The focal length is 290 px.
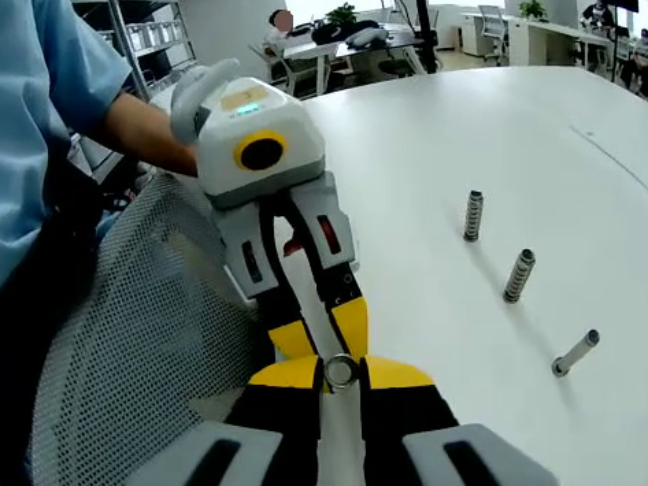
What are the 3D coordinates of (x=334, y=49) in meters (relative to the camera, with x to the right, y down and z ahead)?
(0.056, -1.318, 1.663)

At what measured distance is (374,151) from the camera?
1.455 ft

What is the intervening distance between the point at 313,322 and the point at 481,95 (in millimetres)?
617

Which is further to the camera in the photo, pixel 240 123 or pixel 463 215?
pixel 463 215

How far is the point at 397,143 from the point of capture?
0.44m

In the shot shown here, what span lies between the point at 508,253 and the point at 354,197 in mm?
203

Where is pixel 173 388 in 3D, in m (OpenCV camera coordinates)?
(-0.131, 0.126, 0.203)

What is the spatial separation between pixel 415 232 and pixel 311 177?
0.17m

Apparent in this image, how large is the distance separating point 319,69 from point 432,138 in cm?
175.5

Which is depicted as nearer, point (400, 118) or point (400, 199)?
point (400, 199)

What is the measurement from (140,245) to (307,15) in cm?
445.1

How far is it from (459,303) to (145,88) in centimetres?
227.7

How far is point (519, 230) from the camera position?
0.26 m

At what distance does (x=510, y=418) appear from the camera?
151 millimetres

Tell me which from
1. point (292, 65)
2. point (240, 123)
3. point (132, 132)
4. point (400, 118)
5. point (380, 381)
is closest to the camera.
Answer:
point (380, 381)

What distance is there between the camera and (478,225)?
0.26 metres

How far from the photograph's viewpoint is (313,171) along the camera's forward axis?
0.17 meters

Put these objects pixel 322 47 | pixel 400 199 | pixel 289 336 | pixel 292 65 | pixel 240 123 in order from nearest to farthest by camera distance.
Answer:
pixel 240 123 → pixel 289 336 → pixel 400 199 → pixel 322 47 → pixel 292 65

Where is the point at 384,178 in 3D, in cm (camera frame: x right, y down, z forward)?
(8.2, -8.8, 38.4)

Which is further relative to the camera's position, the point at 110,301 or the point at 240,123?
the point at 110,301

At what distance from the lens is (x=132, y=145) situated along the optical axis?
23.9cm

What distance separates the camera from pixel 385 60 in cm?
221.8

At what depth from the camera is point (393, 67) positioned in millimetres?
2080
